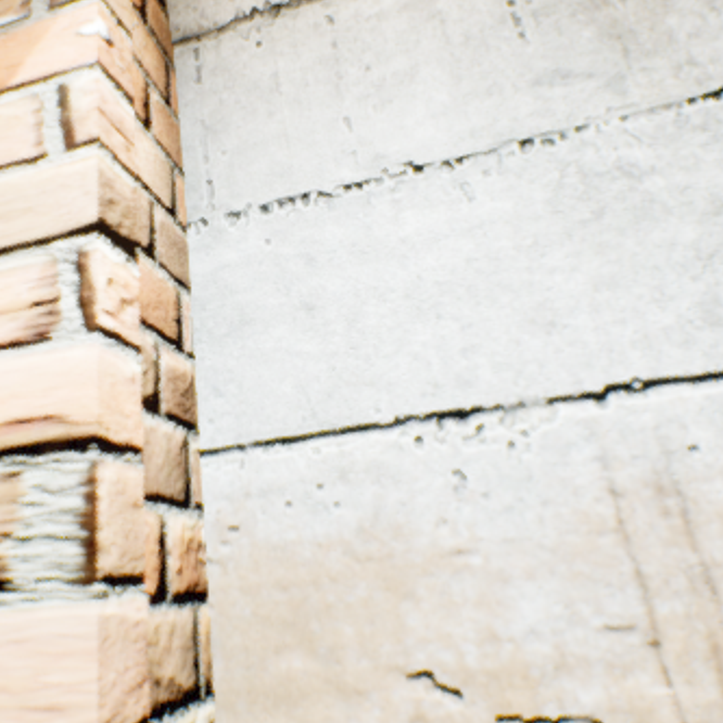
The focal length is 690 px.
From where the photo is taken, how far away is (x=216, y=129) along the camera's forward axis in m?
1.01

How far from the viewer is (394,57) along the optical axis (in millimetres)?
983

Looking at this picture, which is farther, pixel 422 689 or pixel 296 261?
pixel 296 261

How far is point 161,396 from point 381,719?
1.35 feet

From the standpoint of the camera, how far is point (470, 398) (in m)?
0.85

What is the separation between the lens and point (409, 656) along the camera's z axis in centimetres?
79

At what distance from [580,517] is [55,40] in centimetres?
78

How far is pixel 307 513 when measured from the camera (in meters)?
0.84

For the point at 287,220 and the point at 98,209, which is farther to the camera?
the point at 287,220

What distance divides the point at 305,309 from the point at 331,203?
0.52 ft

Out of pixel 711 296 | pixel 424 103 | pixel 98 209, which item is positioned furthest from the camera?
pixel 424 103

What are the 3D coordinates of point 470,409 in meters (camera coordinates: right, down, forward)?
(0.12, 0.05, 0.84)

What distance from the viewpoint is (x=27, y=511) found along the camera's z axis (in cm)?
57

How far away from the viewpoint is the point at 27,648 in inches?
21.3

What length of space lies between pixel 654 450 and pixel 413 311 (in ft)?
0.97

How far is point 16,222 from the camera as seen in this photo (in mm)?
656

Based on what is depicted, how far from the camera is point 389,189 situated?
936 mm

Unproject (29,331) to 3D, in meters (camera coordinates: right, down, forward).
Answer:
(-0.32, -0.03, 0.62)

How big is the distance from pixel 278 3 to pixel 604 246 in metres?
0.61

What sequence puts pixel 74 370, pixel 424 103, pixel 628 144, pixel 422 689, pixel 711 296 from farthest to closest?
pixel 424 103 > pixel 628 144 > pixel 711 296 > pixel 422 689 > pixel 74 370

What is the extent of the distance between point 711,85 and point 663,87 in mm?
51

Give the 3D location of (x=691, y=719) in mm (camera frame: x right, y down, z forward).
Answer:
(294, 325, 738)

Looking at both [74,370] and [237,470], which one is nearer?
[74,370]
